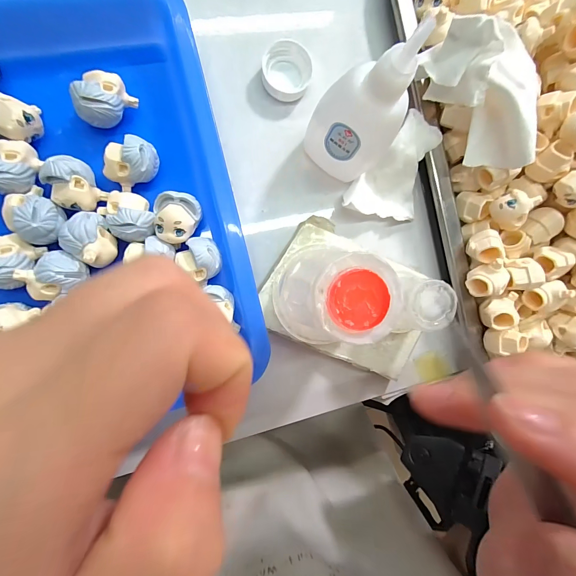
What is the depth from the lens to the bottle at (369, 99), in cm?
15.2
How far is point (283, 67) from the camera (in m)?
0.183
